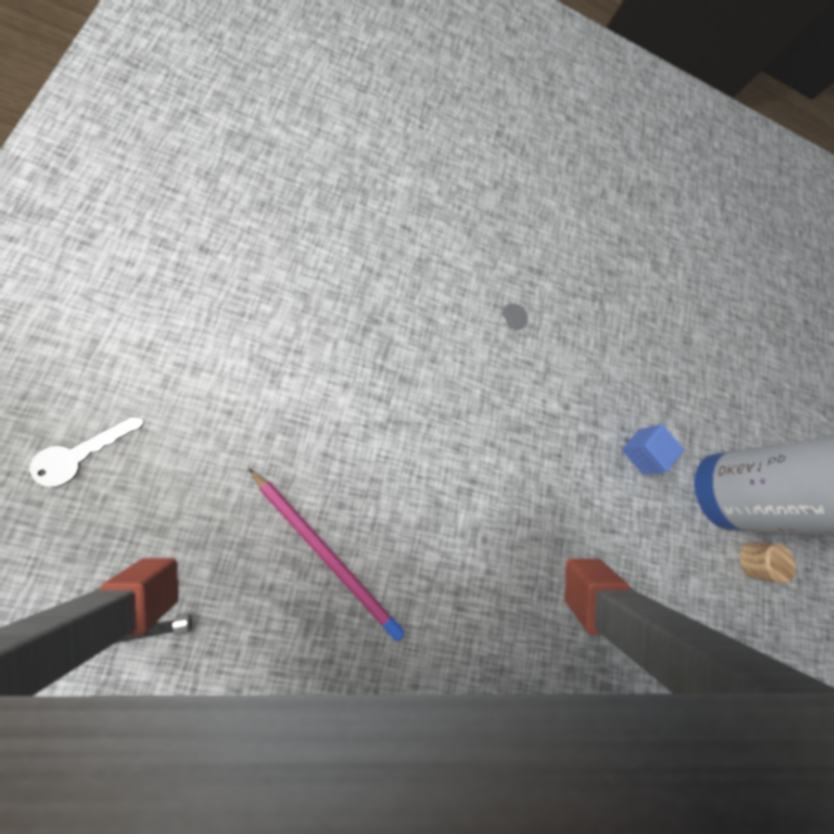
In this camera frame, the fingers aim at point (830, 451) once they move up.
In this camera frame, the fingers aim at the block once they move up.
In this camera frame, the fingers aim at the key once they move up.
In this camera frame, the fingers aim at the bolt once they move down.
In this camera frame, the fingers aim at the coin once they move up.
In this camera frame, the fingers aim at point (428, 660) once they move down.
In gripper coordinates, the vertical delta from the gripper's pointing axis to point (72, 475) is 1.1 cm up.
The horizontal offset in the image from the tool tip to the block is 17.0 cm to the right.
